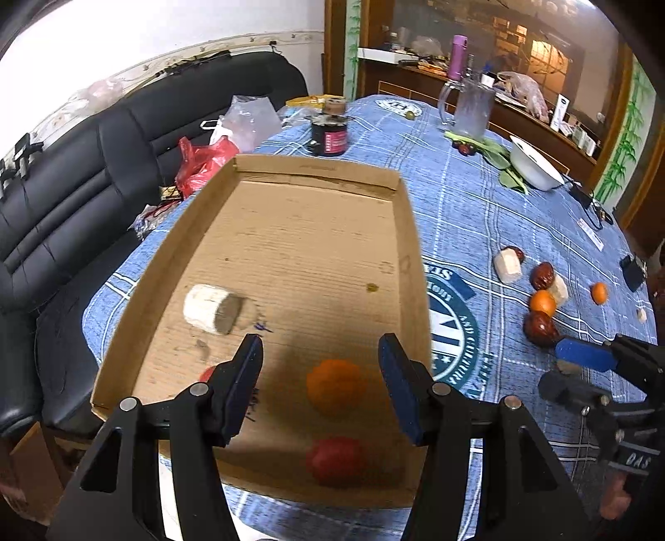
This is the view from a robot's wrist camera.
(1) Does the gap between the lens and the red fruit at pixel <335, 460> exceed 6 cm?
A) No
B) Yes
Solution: B
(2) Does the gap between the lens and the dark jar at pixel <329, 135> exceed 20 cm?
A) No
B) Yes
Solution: B
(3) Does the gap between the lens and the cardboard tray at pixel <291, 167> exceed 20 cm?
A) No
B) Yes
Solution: B
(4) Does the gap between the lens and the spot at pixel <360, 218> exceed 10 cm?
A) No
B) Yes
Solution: B
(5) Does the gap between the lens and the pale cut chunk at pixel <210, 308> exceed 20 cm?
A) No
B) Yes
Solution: A
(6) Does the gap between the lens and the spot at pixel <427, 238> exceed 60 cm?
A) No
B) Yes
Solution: A
